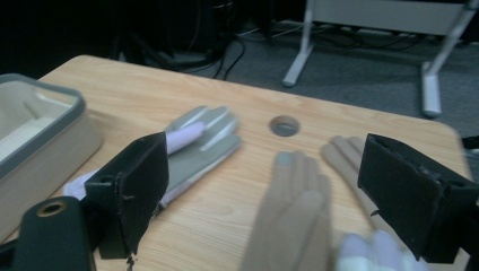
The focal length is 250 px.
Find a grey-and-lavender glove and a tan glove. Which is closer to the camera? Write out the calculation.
Grey-and-lavender glove: pixel (198, 140), depth ~ 35.7 cm
Tan glove: pixel (294, 215), depth ~ 27.5 cm
Compare the depths: 27.5 < 35.7
Answer: tan glove
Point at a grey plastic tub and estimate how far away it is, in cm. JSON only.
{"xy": [55, 102], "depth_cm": 37.4}
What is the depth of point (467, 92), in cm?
133.7
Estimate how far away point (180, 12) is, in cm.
146.6
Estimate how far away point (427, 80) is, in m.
1.36
